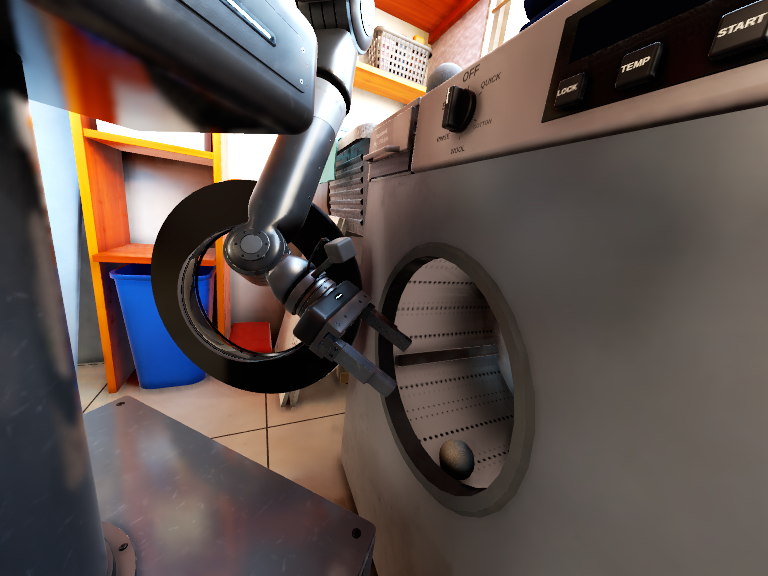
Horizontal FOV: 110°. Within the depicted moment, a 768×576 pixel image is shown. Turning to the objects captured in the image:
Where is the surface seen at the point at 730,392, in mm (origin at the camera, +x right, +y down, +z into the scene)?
(171, 52, 134)

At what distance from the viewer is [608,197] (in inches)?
7.14

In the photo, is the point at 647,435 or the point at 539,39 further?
the point at 539,39

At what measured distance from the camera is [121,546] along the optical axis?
0.28 m

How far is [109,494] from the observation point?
1.087ft

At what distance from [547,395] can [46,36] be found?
1.214 ft

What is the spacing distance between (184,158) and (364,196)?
676 mm

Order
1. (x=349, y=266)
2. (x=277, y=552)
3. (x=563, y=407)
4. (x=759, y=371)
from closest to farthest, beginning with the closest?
1. (x=759, y=371)
2. (x=563, y=407)
3. (x=277, y=552)
4. (x=349, y=266)

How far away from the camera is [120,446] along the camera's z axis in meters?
0.39

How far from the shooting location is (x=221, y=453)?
1.324 feet

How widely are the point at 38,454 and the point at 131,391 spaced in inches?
39.76

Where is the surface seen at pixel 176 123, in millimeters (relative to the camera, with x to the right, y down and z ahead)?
(-200, -158, 260)

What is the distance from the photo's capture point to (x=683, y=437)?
148 mm

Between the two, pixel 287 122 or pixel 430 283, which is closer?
pixel 287 122

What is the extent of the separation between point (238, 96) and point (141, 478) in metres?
0.47

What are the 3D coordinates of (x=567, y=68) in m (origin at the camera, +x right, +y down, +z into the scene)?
(0.137, -0.164, 0.201)

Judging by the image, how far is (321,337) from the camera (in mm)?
303

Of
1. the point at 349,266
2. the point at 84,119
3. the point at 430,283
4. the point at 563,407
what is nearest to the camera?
the point at 563,407

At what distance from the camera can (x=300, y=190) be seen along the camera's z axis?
0.36 m

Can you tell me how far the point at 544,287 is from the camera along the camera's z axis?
22.1 centimetres

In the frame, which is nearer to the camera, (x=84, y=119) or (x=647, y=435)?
(x=647, y=435)

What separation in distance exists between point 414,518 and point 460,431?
8.06 inches

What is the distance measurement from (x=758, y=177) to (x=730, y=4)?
87 mm
